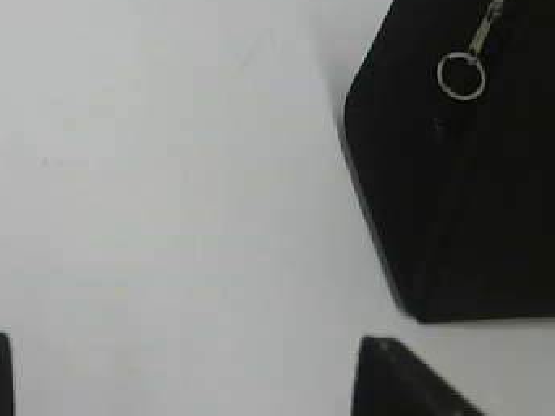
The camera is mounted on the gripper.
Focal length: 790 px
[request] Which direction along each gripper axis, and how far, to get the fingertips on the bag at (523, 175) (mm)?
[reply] right: 148, down: 47, forward: 219
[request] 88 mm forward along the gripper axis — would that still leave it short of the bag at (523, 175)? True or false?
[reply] true
